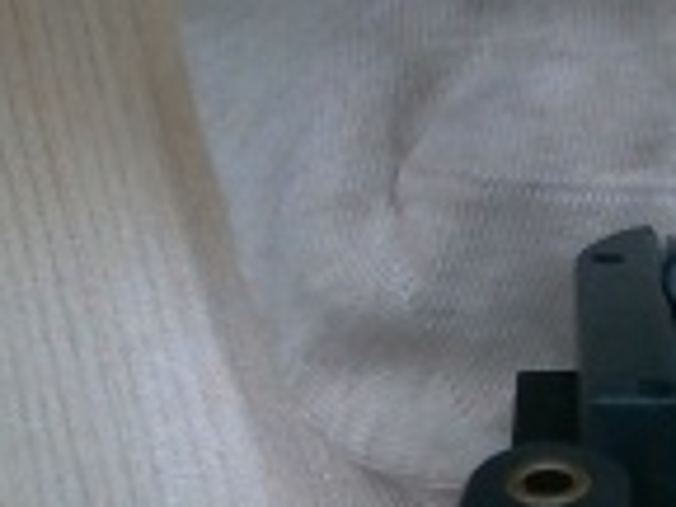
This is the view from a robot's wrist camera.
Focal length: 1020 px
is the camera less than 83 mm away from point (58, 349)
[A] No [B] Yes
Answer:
[A] No
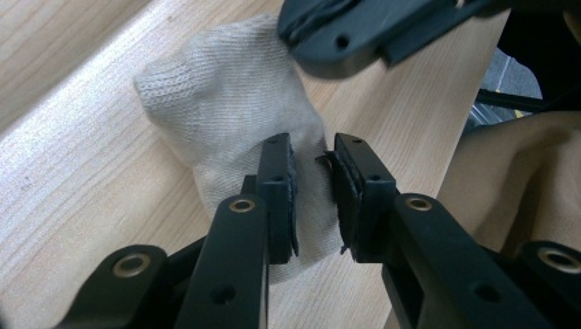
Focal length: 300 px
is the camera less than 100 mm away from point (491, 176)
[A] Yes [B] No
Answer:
[B] No
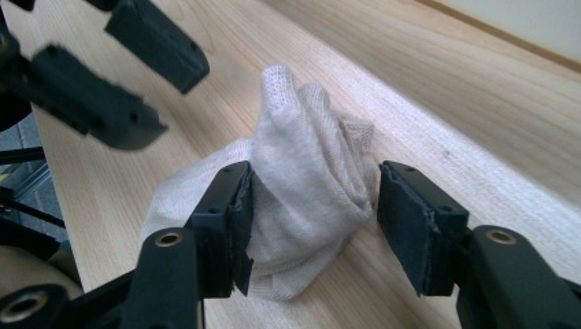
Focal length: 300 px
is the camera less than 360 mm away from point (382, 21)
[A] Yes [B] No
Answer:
[A] Yes
